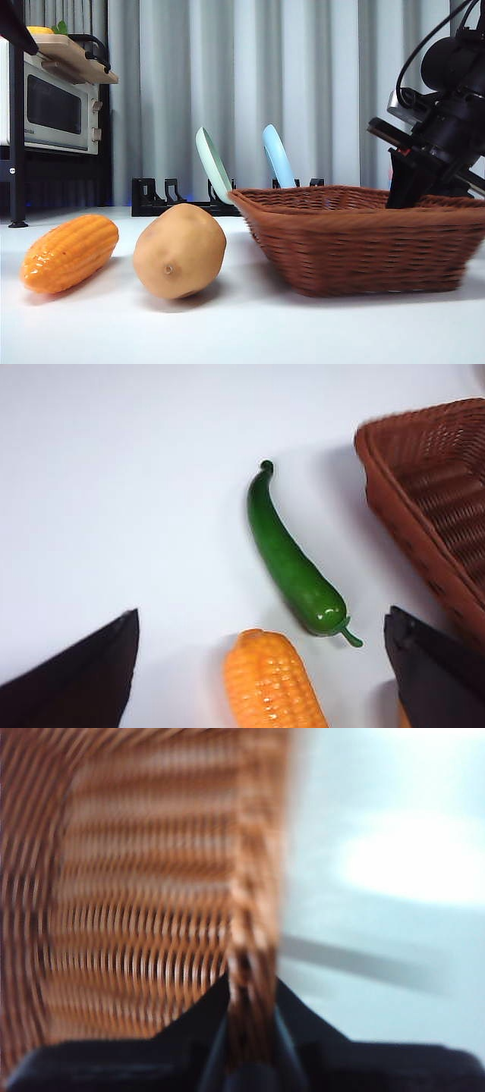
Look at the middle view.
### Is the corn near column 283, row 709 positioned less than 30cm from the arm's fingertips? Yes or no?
yes

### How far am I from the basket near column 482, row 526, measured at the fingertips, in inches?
The gap is 14.5in.

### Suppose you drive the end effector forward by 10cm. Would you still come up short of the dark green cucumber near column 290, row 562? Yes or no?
yes

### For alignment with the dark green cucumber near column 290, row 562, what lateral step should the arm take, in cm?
Should be 1.9cm right.

